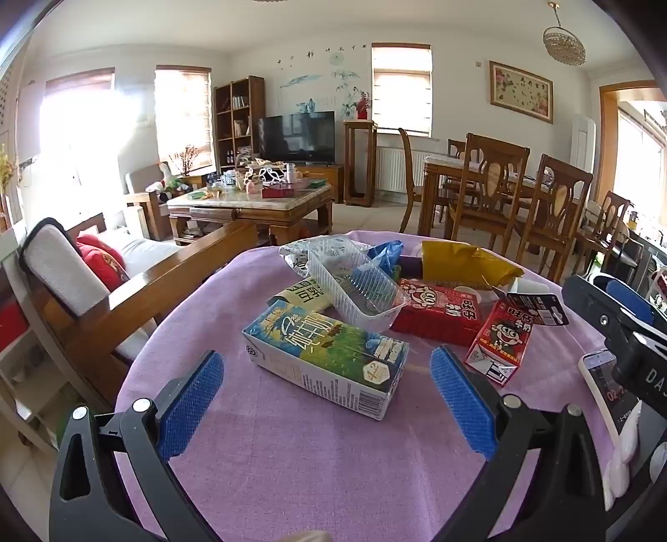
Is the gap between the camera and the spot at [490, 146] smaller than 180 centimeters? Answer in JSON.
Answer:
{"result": true}
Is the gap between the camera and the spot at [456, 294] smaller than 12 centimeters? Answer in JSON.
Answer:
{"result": false}
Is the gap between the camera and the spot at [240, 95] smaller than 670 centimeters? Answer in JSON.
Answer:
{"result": true}
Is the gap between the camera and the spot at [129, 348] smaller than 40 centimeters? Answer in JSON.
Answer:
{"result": false}
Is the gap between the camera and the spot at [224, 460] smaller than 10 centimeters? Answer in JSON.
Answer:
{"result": false}
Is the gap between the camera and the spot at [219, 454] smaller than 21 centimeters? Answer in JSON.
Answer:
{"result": true}
